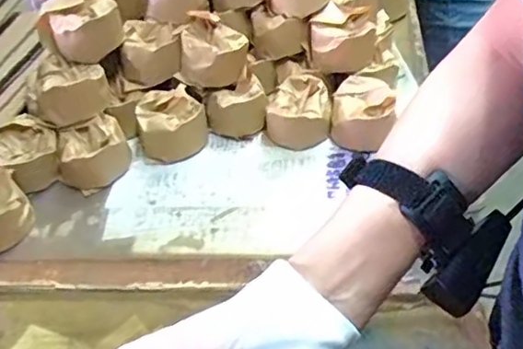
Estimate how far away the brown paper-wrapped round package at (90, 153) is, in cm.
62.7
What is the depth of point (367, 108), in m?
0.62
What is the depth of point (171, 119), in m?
0.63
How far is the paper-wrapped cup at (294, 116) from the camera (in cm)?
66.1
